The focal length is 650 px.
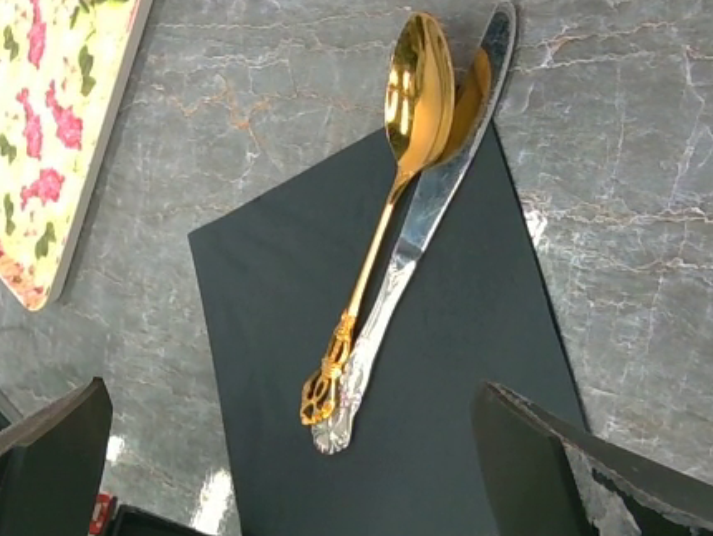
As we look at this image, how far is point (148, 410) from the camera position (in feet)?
1.397

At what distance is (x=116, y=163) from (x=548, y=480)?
1.338 ft

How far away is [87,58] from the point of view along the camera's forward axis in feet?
1.510

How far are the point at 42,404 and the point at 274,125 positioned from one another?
31.3cm

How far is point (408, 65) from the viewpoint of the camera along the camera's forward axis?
288 millimetres

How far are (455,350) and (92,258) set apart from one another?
29.2cm

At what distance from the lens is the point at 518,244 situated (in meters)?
0.287

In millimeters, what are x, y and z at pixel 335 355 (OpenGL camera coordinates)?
(-11, -45, -333)

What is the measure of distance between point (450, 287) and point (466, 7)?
12.7cm

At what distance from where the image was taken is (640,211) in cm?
26.2

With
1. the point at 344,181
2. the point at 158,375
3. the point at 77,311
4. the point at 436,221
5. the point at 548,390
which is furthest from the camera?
the point at 77,311

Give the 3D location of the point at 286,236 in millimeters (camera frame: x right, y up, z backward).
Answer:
(-39, 17, -360)

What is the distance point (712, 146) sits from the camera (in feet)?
0.820

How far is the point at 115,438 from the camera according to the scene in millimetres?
446

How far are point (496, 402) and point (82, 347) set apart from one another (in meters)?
0.408

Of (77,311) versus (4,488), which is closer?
(4,488)

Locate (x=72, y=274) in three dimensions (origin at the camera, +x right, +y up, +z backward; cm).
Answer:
(-21.7, -0.5, -47.9)

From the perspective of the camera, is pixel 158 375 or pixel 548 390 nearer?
pixel 548 390

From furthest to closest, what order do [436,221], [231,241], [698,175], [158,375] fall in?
[158,375] → [231,241] → [436,221] → [698,175]

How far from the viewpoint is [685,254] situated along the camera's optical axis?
0.830 ft

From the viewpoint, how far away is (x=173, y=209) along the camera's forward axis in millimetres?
414

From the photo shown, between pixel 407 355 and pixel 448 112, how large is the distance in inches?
4.48

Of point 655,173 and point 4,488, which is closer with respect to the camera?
point 4,488
